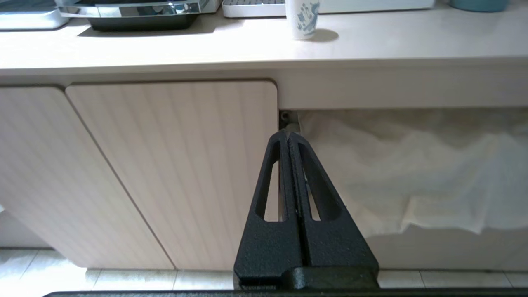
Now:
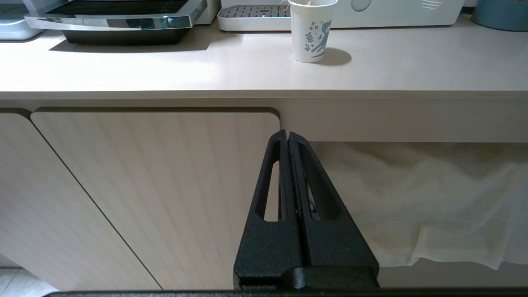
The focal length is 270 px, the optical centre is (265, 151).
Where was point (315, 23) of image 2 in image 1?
[305, 4]
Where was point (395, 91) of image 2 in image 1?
[374, 59]
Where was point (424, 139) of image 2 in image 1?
[403, 104]
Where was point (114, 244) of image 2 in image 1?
[130, 216]
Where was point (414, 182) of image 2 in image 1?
[402, 154]
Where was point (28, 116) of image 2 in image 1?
[63, 90]
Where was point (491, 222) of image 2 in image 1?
[473, 190]
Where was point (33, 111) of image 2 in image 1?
[67, 86]
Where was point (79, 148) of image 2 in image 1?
[105, 118]
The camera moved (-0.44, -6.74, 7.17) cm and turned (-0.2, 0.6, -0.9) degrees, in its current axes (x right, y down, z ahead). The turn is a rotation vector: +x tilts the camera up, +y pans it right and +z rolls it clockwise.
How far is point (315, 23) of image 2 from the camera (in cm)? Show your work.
Same point in image 1: (305, 4)
Lens distortion: small
With the camera's turn undone = (305, 4) rotated by (0.2, -0.6, 0.9) degrees = (304, 4)
Shift in y = 4 - 23 = -19 px
Pixels from centre = 4 - 151 = -147 px
Depth = (focal length * move down - pixels from centre * move ahead) / shift = (270 * (-6.74) - (-147) * 7.17) / (-19) = (-1819.8 - (-1053.99)) / (-19) = -765.81 / (-19) = 40.3 cm
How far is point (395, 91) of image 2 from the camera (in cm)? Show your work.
Same point in image 1: (374, 59)
Lens distortion: small
With the camera's turn undone = (374, 59) rotated by (0.2, -0.6, 0.9) degrees = (372, 60)
Shift in y = 60 - 91 = -31 px
Pixels from centre = 60 - 151 = -91 px
Depth = (focal length * move down - pixels from centre * move ahead) / shift = (270 * (-6.74) - (-91) * 7.17) / (-31) = (-1819.8 - (-652.47)) / (-31) = -1167.33 / (-31) = 37.7 cm
